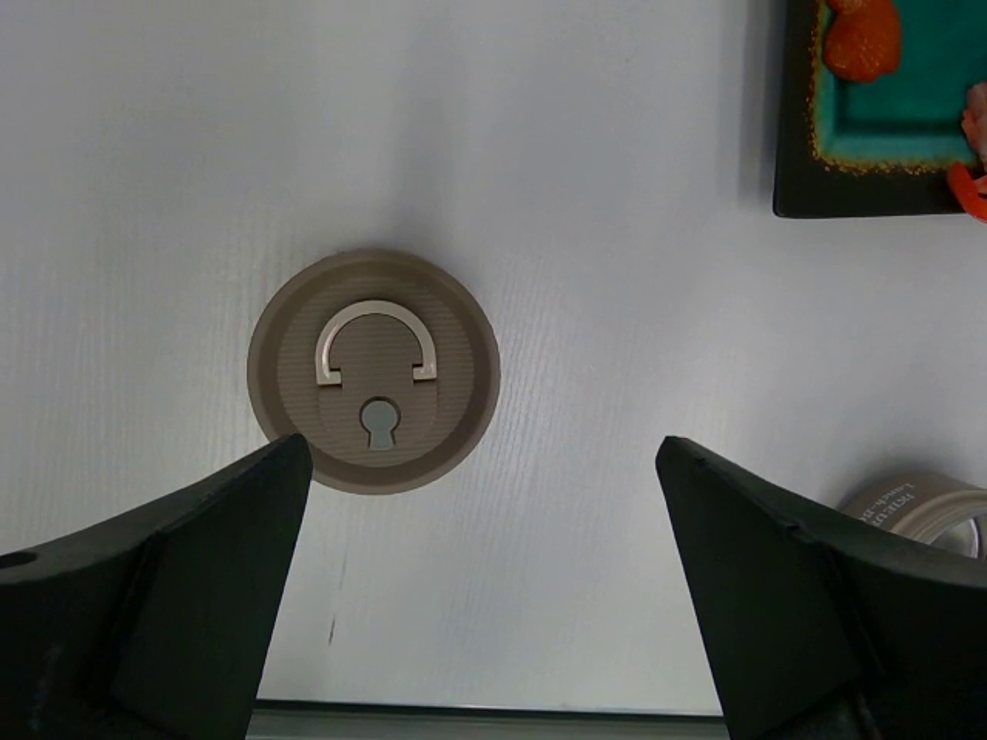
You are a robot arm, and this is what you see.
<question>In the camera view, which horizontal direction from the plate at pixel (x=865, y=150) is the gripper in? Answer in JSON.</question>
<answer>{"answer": "left"}</answer>
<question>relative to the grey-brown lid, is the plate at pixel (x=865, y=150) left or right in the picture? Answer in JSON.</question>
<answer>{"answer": "right"}</answer>
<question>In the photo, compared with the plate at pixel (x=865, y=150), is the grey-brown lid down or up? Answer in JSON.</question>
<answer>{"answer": "down"}</answer>
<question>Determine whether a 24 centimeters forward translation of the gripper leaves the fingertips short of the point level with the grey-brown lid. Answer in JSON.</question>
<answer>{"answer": false}</answer>
